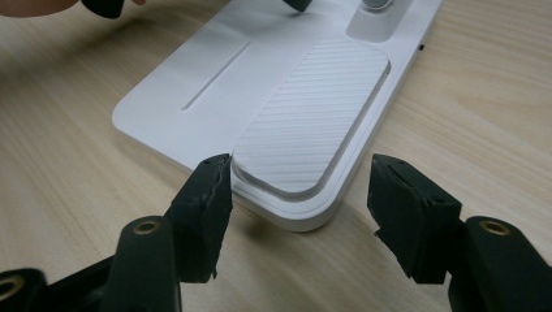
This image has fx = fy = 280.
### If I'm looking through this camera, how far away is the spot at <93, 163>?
Approx. 0.144 metres

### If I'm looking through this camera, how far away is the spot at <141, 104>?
Approx. 0.150 metres

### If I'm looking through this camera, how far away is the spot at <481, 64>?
Approx. 0.152 metres

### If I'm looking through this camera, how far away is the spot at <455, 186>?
Approx. 0.117 metres

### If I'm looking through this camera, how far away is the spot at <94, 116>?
Approx. 0.163 metres

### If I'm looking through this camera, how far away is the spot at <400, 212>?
Approx. 0.075 metres

